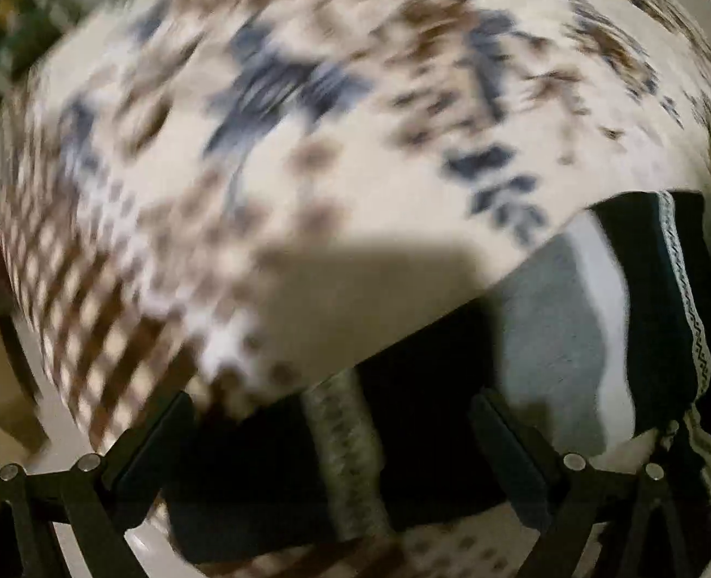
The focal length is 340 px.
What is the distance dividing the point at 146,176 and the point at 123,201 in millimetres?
20

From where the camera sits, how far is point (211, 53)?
0.175 meters

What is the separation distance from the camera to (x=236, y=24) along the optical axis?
0.180m

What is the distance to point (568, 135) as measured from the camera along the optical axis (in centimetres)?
14.0

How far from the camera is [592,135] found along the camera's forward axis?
14.1 centimetres

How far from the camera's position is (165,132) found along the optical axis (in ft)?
0.537

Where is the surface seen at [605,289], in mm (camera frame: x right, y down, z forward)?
(118, 0, 124)

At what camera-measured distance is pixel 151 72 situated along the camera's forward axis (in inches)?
6.88

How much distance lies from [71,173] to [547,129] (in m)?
0.307

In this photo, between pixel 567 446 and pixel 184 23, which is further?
pixel 184 23

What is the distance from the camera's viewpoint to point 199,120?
16.4 centimetres

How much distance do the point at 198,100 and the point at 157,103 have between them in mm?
35

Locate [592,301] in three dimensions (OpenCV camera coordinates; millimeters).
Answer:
(110, 6, 125)

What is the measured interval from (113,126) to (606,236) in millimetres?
308

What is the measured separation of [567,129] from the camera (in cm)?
14.1

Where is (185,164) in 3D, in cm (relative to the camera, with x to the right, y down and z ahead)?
(-9.3, -7.0, 15.9)

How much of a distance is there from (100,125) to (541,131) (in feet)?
0.943

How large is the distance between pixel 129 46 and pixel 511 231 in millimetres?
327

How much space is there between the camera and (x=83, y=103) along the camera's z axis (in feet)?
0.558
